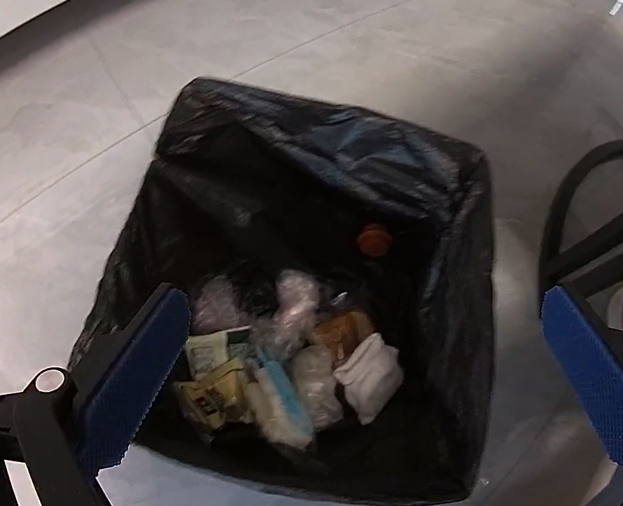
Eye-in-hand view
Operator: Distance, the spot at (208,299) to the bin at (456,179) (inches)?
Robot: 10.8 in
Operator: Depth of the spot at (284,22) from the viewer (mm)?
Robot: 707 mm
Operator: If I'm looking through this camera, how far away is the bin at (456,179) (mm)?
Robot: 376 mm
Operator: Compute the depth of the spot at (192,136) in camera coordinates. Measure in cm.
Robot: 37.8 cm
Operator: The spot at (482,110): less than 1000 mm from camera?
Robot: Yes
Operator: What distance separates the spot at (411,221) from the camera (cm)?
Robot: 44.1 cm
